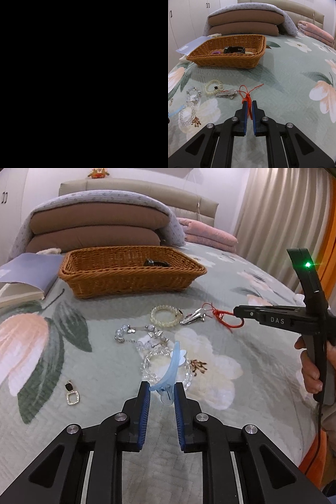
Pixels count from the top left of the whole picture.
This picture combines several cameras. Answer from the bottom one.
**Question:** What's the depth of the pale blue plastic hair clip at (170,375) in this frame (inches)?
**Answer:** It's about 5.3 inches away.

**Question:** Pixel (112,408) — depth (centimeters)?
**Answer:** It's roughly 13.4 centimeters from the lens.

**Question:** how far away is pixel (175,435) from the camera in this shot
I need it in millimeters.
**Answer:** 127 millimeters.

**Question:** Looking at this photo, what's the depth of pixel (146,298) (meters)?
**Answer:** It's 0.292 meters away.

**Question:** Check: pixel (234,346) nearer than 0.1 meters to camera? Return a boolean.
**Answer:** false

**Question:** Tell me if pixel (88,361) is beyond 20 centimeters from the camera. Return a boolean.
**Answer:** false

